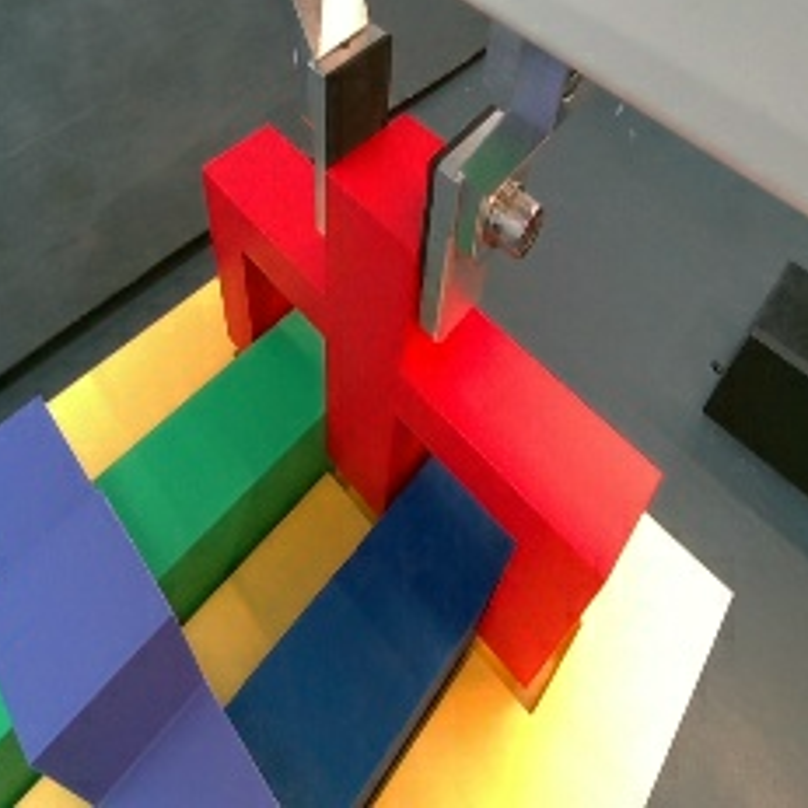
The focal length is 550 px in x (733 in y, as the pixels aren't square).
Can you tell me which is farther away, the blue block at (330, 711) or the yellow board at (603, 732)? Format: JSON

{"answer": "yellow board"}

